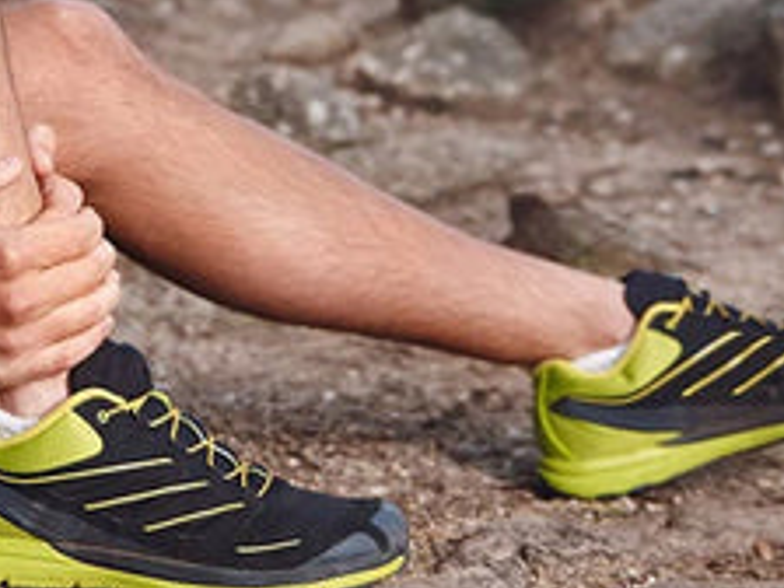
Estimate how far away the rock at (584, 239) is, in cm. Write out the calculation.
Endpoints: (507, 216), (687, 266)
True span ≈ 34.0 cm
Apparent span = √((687 - 507)² + (266 - 216)²) = 187 px
Focal length ≈ 2010 px
Distance from the camera = focal length · true span / apparent span = 2010 · 34.0 / 187 = 365.5 cm
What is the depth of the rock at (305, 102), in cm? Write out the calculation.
Endpoints: (236, 78), (366, 137)
True span ≈ 31.6 cm
Apparent span = √((366 - 236)² + (137 - 78)²) = 143 px
Distance from the camera = focal length · true span / apparent span = 2010 · 31.6 / 143 = 444.2 cm
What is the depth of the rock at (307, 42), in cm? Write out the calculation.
Endpoints: (266, 54), (359, 28)
True span ≈ 24.6 cm
Apparent span = √((359 - 266)² + (54 - 28)²) = 97 px
Distance from the camera = focal length · true span / apparent span = 2010 · 24.6 / 97 = 509.8 cm
